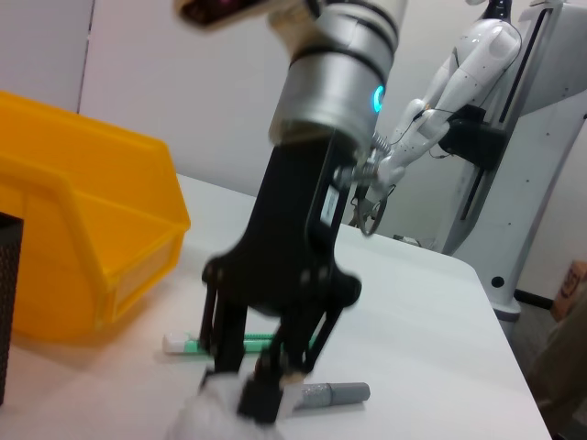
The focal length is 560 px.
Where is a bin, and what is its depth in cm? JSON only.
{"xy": [72, 220], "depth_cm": 32.2}
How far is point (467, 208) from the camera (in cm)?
202.9
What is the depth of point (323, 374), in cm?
41.3
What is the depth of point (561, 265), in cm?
273.2
